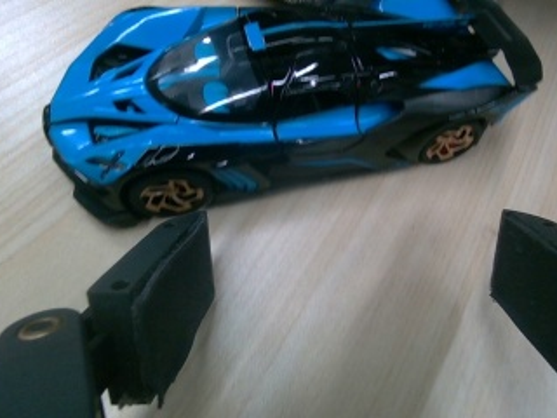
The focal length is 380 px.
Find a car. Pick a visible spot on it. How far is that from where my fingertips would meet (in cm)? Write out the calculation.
Where the fingertips would meet: at (347, 234), depth ≈ 11.4 cm
Car: at (277, 96), depth ≈ 10.7 cm
Forward = object depth - fingertip depth = 10.7 - 11.4 = -0.7 cm
Right of the fingertips ≈ -2.0 cm
Down from the fingertips ≈ -3.9 cm
Distance = √(forward² + right² + down²) = √((-0.7)² + (-2.0)² + (-3.9)²) = 4.4 cm
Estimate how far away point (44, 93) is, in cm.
13.2
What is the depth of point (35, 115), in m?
0.127
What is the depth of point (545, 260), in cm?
6.8
